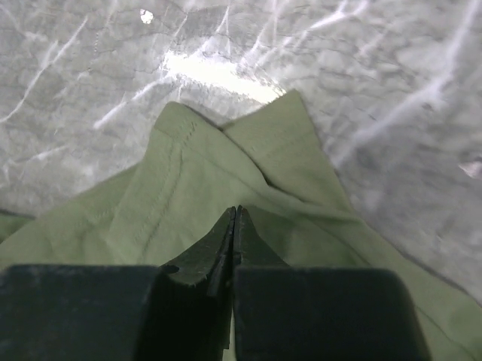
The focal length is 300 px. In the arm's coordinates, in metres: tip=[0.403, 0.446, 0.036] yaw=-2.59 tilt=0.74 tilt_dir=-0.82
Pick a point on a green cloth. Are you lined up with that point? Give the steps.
Green cloth: at (263, 163)
Spot straight below the gripper: (242, 208)
Error right in the picture ≈ 0.013 m
Error up in the picture ≈ 0.025 m
Picture right, in the arm's axes = (cos(yaw), sin(yaw)) = (cos(-2.59), sin(-2.59)) = (-0.852, -0.524)
Picture up, in the arm's axes = (-sin(yaw), cos(yaw)) = (0.524, -0.852)
Move = error right × picture right + error up × picture up = 0.013 × (-0.852, -0.524) + 0.025 × (0.524, -0.852) = (0.002, -0.028) m
Goal = tip + move = (0.403, 0.446) + (0.002, -0.028) = (0.405, 0.418) m
Length of the move = √(0.002² + (-0.028)²) = 0.028 m
Lined up (within 0.02 m)? 0.028 ≥ 0.02, so no
